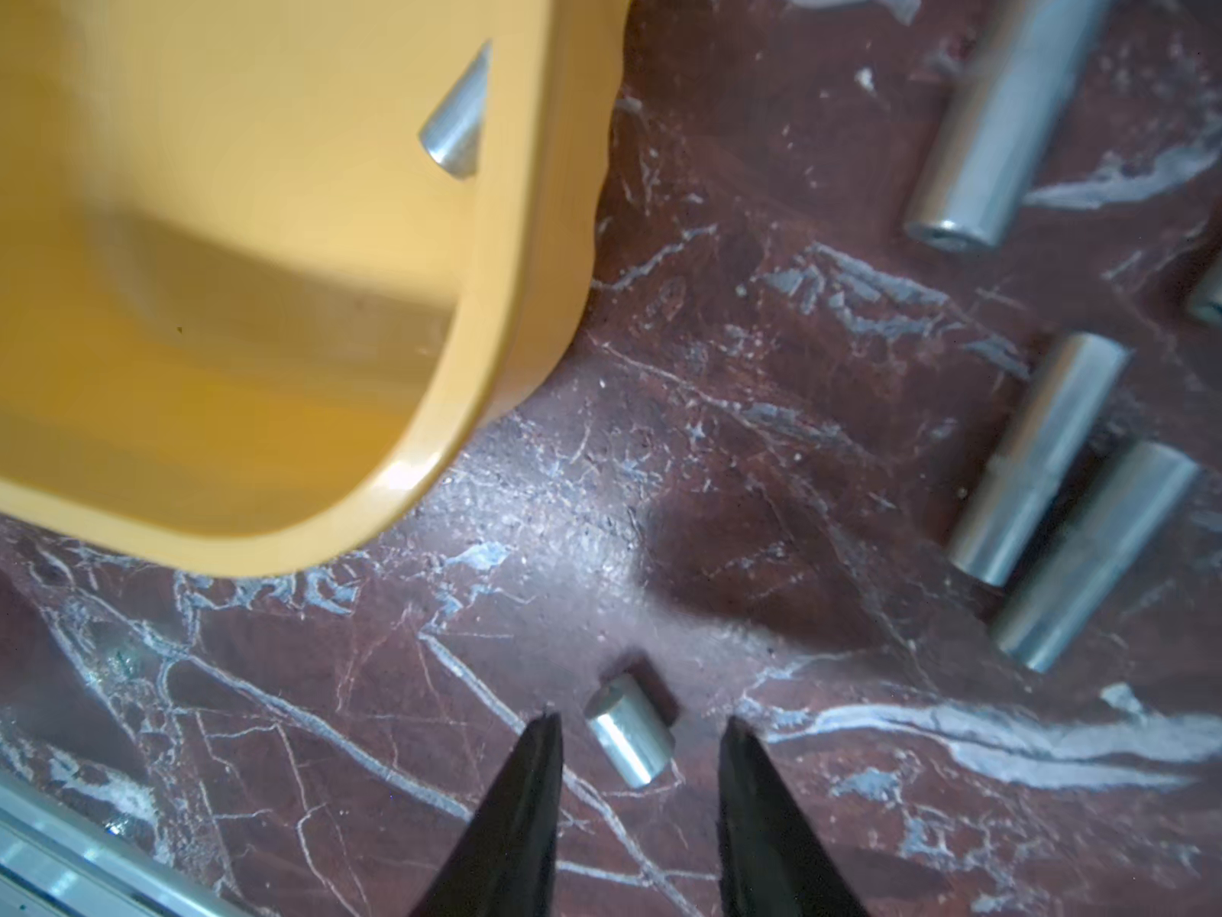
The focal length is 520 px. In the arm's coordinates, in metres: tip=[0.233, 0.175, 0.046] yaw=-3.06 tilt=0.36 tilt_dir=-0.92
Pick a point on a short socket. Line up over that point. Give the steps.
Short socket: pixel (629, 739)
Spot straight below the gripper: (667, 635)
Error right in the picture ≈ -0.008 m
Error up in the picture ≈ -0.024 m
Picture right, in the arm's axes = (cos(yaw), sin(yaw)) = (cos(-3.06), sin(-3.06)) = (-0.997, -0.082)
Picture up, in the arm's axes = (-sin(yaw), cos(yaw)) = (0.082, -0.997)
Move = error right × picture right + error up × picture up = -0.008 × (-0.997, -0.082) + (-0.024) × (0.082, -0.997) = (0.006, 0.025) m
New position = tip + move = (0.233, 0.175) + (0.006, 0.025) = (0.239, 0.200) m
Length of the move = √(0.006² + 0.025²) = 0.026 m
Already lined up (within 0.02 m)? 0.026 ≥ 0.02, so no
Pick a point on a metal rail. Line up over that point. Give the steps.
Metal rail: pixel (32, 841)
Spot straight below the gripper: (667, 635)
Error right in the picture ≈ -0.265 m
Error up in the picture ≈ -0.122 m
Picture right, in the arm's axes = (cos(yaw), sin(yaw)) = (cos(-3.06), sin(-3.06)) = (-0.997, -0.082)
Picture up, in the arm's axes = (-sin(yaw), cos(yaw)) = (0.082, -0.997)
Move = error right × picture right + error up × picture up = -0.265 × (-0.997, -0.082) + (-0.122) × (0.082, -0.997) = (0.254, 0.143) m
New position = tip + move = (0.233, 0.175) + (0.254, 0.143) = (0.487, 0.318) m
Length of the move = √(0.254² + 0.143²) = 0.291 m
Already lined up (within 0.02 m)? 0.291 ≥ 0.02, so no
